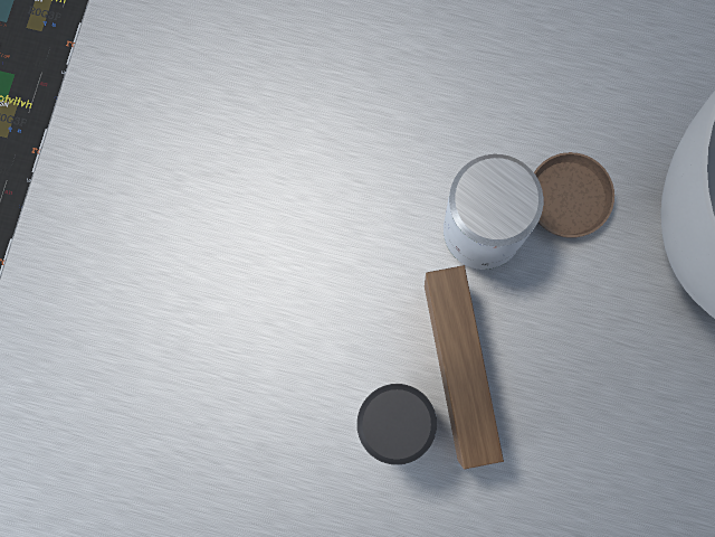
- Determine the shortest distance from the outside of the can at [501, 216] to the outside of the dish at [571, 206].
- 8 millimetres.
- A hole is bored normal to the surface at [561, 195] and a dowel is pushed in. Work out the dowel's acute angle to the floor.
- 90 deg.
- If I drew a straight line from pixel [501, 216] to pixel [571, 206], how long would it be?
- 141 millimetres.
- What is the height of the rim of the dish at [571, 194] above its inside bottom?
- 13 millimetres.
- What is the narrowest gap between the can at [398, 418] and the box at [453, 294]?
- 13 millimetres.
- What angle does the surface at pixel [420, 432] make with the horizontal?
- 0 deg.
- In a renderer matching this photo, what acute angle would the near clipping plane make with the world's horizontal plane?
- 9 deg.
